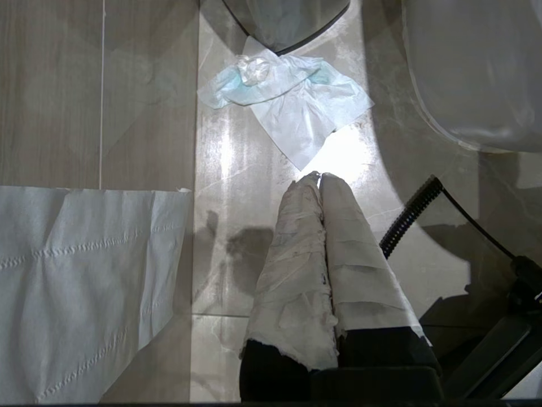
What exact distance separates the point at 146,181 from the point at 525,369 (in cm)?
44.5

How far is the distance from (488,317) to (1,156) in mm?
676

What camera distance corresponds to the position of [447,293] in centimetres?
59.2

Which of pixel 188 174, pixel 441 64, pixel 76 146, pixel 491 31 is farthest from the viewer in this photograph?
pixel 188 174

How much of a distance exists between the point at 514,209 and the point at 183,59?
0.58 m

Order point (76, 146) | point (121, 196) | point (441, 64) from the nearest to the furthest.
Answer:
point (121, 196)
point (76, 146)
point (441, 64)

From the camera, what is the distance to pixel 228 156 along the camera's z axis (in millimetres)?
609

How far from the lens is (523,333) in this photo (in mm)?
368

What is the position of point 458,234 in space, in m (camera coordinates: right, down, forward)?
(0.309, 0.052, 0.589)

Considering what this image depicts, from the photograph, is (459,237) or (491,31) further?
(459,237)

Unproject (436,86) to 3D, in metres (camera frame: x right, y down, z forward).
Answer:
(0.246, -0.174, 0.535)

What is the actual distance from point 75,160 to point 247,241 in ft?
1.11

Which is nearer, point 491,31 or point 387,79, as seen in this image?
point 491,31

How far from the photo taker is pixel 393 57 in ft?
1.96

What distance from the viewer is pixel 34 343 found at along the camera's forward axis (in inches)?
5.11

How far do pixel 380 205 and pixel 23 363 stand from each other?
21.30 inches

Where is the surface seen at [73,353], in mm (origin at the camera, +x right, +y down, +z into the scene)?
(-83, 63, 152)

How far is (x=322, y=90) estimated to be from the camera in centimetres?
59.5

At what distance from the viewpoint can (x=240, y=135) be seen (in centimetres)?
60.9

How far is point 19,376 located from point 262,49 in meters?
0.55

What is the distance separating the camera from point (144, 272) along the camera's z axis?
216mm

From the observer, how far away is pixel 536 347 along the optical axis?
344 mm

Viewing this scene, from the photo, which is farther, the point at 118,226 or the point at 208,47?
the point at 208,47
